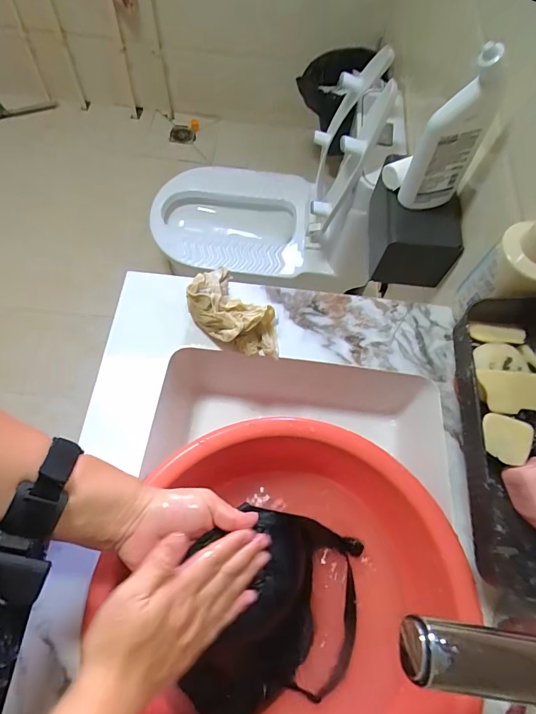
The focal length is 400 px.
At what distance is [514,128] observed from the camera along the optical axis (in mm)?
567

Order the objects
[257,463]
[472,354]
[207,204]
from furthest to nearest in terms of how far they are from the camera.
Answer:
[207,204]
[257,463]
[472,354]

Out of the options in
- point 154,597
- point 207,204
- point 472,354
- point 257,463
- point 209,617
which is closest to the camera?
point 154,597

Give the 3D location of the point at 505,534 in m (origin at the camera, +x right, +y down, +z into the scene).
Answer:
(0.210, 0.157, 0.358)

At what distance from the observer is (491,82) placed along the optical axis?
0.474m

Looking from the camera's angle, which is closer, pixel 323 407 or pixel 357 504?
pixel 357 504

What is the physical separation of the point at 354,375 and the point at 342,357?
0.094ft

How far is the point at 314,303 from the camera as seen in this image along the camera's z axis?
500mm

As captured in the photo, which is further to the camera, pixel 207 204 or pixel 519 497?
pixel 207 204

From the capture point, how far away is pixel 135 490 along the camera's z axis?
34.2cm

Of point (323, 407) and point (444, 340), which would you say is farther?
point (323, 407)

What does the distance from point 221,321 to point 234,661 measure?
1.120 ft

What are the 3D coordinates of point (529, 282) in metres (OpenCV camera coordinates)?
(0.256, -0.073, 0.394)

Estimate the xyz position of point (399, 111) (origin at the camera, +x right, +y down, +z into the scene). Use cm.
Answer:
(29.3, -54.7, 89.9)

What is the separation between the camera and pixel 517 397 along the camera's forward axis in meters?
0.370

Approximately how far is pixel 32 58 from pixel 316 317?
222.8 cm

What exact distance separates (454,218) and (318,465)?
459mm

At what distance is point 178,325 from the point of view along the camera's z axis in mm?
606

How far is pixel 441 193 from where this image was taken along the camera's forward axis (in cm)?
63.1

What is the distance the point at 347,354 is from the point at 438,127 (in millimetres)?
327

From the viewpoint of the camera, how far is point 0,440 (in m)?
0.296

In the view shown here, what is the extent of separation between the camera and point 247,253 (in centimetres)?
126.7

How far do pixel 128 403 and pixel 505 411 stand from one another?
56.4cm
